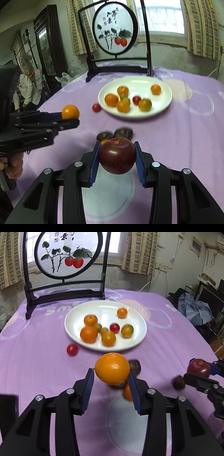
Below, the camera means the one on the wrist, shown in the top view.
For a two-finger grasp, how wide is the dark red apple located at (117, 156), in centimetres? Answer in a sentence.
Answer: The breadth of the dark red apple located at (117, 156) is about 3.5 cm.
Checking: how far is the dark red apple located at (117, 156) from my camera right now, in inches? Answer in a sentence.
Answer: Relative to the camera, the dark red apple located at (117, 156) sits at a depth of 3.4 in.
